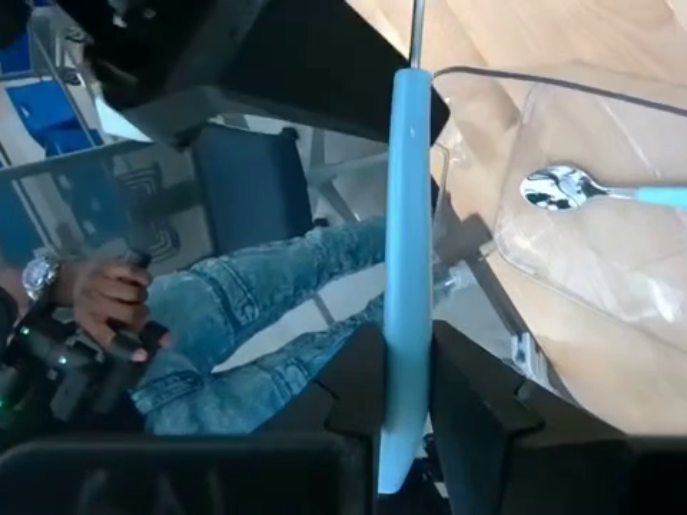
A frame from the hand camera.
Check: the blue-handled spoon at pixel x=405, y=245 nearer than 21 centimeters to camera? yep
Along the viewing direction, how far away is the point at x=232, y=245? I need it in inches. 60.5
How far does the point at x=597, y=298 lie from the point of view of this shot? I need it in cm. 31.1
